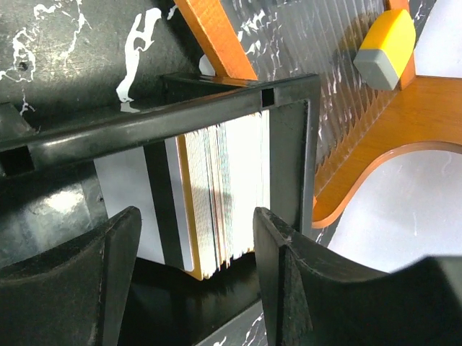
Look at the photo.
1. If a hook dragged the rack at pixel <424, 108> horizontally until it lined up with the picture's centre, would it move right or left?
left
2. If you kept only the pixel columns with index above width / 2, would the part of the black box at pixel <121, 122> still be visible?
no
